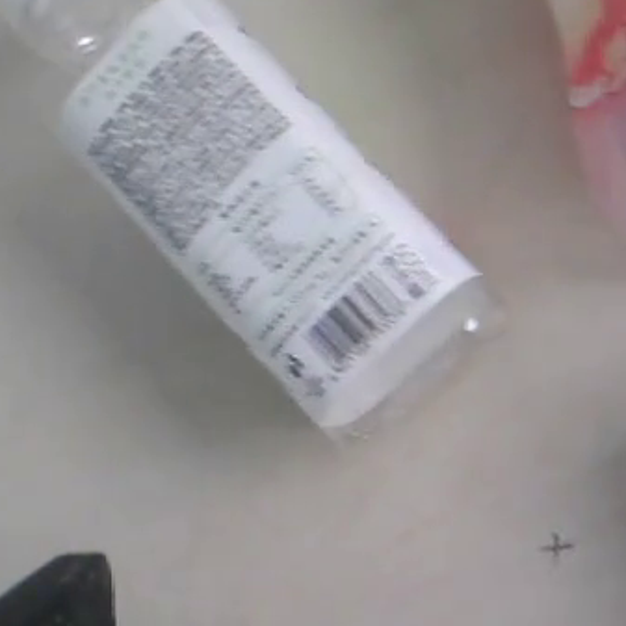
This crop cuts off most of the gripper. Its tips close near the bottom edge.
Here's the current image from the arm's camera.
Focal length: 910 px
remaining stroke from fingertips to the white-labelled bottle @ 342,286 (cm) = 12.7
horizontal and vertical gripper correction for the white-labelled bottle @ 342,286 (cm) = 1.4 to the left, 1.2 up
